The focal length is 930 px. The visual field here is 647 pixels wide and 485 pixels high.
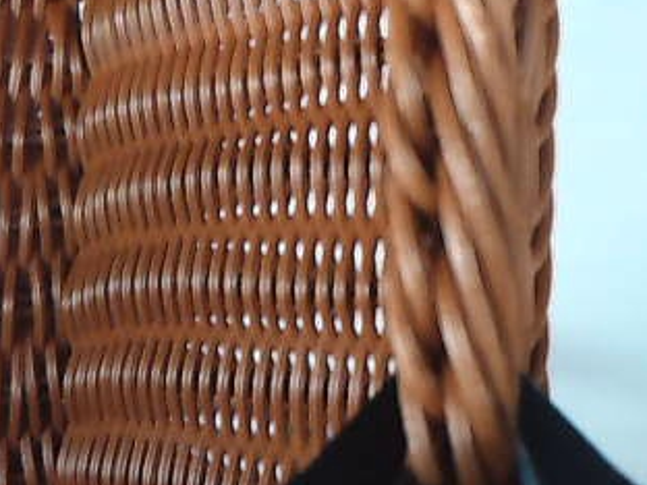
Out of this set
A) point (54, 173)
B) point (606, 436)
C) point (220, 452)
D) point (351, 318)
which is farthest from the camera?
point (606, 436)

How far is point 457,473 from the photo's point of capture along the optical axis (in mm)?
99

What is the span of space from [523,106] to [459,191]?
0.013 m

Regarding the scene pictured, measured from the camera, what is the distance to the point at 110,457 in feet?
0.802

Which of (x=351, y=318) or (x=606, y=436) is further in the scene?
(x=606, y=436)

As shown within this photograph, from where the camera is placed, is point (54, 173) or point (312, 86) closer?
point (312, 86)

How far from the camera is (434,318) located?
0.101 meters

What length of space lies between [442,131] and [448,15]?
1.3 cm

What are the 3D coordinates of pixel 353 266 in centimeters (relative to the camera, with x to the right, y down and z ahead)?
(0.6, 0.5, 19.6)

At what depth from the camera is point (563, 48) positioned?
1.185 feet

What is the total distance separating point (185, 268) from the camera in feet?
0.763

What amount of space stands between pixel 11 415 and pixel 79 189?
0.061 meters

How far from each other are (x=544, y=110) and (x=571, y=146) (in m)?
0.238

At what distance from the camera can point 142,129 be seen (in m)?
0.250

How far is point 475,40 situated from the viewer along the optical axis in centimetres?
9.9

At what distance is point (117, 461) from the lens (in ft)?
0.797

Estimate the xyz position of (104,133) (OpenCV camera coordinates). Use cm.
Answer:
(-5.8, -2.9, 26.0)

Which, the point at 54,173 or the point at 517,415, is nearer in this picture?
the point at 517,415

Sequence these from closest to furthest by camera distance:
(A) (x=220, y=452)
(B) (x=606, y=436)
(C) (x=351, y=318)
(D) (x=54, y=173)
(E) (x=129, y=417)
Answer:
(C) (x=351, y=318), (A) (x=220, y=452), (E) (x=129, y=417), (D) (x=54, y=173), (B) (x=606, y=436)

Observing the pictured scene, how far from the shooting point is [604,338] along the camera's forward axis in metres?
0.313

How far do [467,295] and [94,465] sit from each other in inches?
6.85

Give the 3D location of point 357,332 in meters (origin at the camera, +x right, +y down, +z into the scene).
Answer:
(0.007, 0.019, 0.193)
